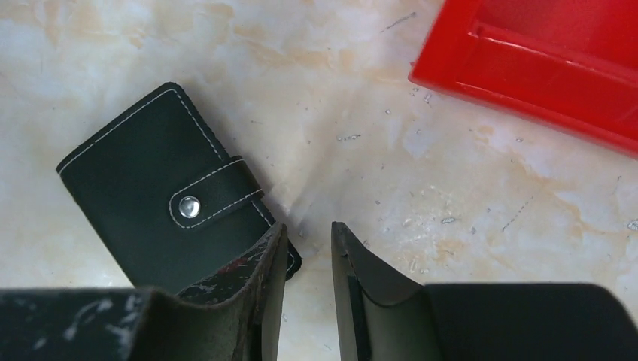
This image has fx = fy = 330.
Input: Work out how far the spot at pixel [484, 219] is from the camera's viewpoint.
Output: Close to 6.1 inches.
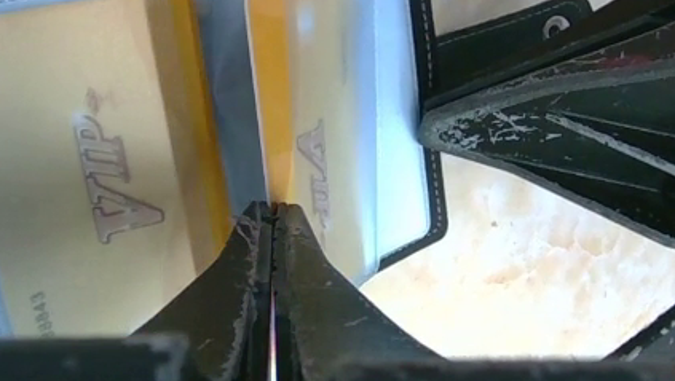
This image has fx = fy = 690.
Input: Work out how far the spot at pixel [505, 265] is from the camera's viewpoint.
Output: Close to 10.3 inches.
